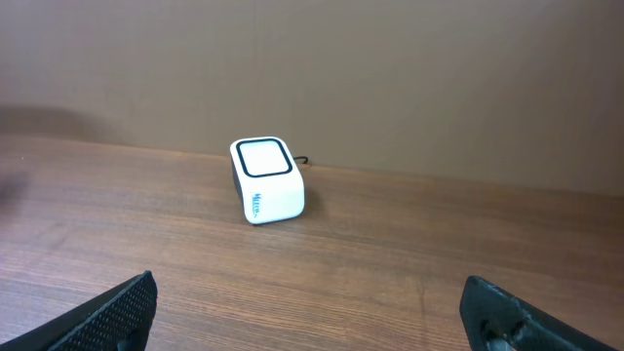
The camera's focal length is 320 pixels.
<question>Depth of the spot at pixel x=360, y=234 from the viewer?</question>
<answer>0.440m.</answer>
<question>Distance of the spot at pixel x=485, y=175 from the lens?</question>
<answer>0.595m.</answer>
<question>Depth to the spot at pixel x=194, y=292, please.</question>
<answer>0.333m.</answer>
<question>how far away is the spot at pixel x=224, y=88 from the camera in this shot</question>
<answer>0.608m.</answer>
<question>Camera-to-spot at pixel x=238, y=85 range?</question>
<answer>0.600m.</answer>
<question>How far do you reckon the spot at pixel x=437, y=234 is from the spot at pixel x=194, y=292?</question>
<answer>0.326m.</answer>
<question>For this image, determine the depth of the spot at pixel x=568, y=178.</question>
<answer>0.572m.</answer>
